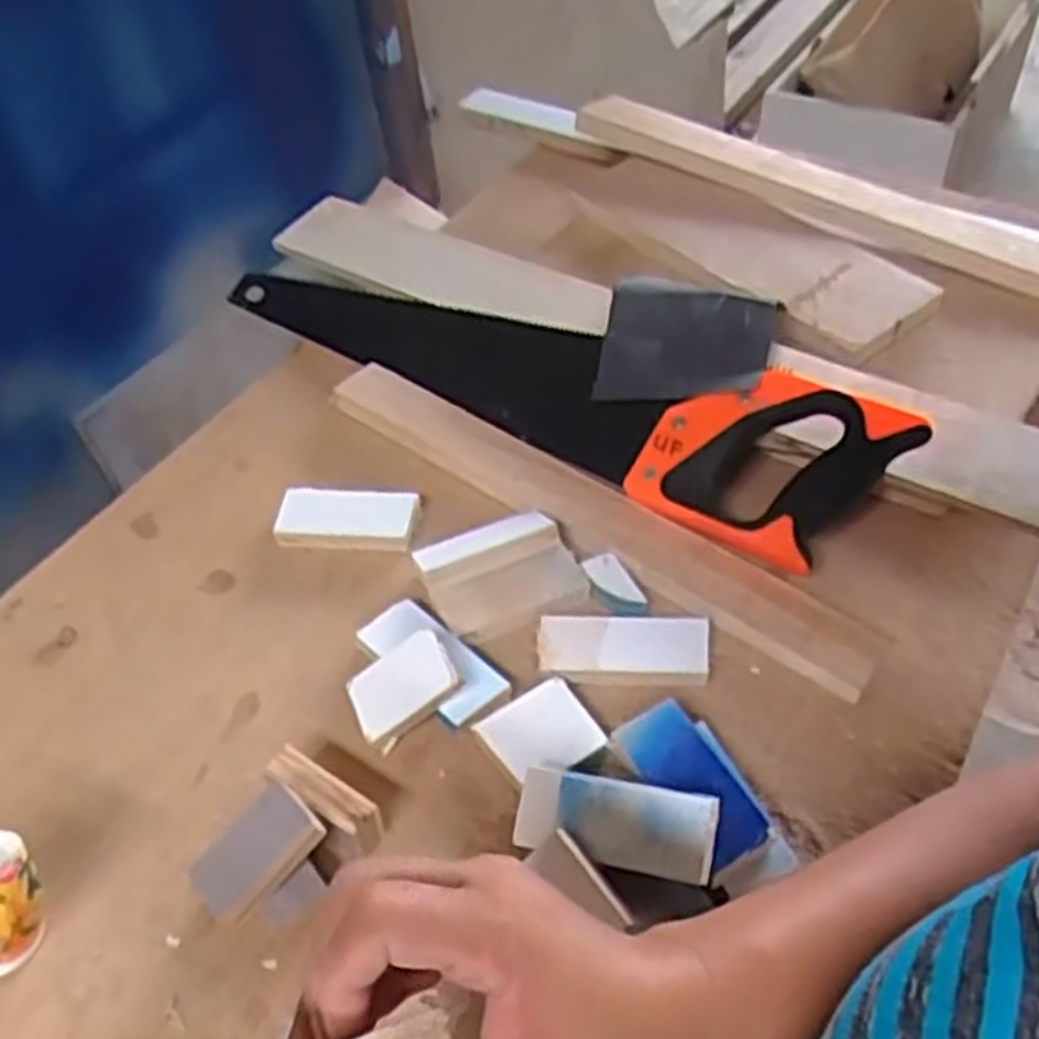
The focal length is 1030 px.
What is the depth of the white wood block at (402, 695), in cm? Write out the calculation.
Opposite edges: (356, 719), (448, 655)
Physical size ~ 6.0 cm
Apparent size = sqrt((448 - 356)**2 + (719 - 655)**2) = 112 px
Distance = focal length * physical size / apparent size = 1030 * 6.0 / 112 = 55.2 cm
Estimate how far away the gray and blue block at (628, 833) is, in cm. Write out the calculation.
Opposite edges: (517, 807), (714, 842)
Physical size ~ 9.4 cm
Apparent size = sqrt((714 - 517)**2 + (842 - 807)**2) = 200 px
Distance = focal length * physical size / apparent size = 1030 * 9.4 / 200 = 48.4 cm
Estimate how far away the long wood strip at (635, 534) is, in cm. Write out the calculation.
Opposite edges: (349, 374), (873, 674)
Physical size ~ 37.8 cm
Apparent size = sqrt((873 - 349)**2 + (674 - 374)**2) = 604 px
Distance = focal length * physical size / apparent size = 1030 * 37.8 / 604 = 64.5 cm
